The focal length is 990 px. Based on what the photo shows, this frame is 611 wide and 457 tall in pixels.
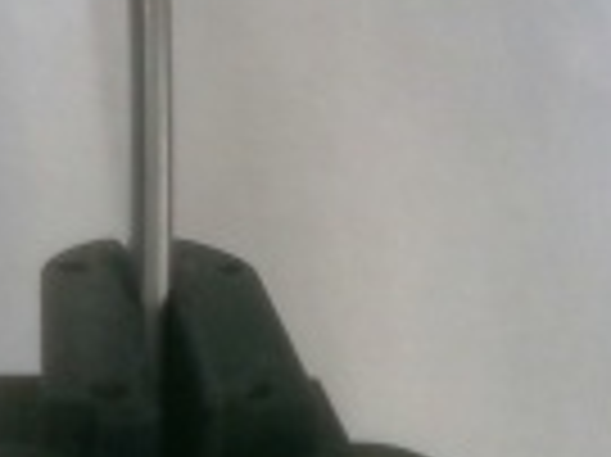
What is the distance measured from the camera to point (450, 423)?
0.583ft

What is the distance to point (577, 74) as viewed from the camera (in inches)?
8.84

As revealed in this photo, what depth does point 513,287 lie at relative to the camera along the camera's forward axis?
0.644ft

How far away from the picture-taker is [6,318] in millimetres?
129

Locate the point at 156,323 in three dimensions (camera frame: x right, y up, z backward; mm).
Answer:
(-13, -8, -87)

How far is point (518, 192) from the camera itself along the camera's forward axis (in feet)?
0.668

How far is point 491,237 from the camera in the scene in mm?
195

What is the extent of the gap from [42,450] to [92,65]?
0.287 feet

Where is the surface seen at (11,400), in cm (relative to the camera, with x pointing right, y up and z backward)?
(-2.5, -1.5, -8.0)

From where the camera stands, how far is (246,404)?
0.074 m

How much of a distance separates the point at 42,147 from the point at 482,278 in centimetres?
8.8

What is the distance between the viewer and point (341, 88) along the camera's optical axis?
18.0 cm

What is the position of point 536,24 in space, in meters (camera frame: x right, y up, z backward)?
(0.045, 0.041, -0.220)

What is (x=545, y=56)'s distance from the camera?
0.719 feet

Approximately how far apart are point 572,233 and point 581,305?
14 millimetres
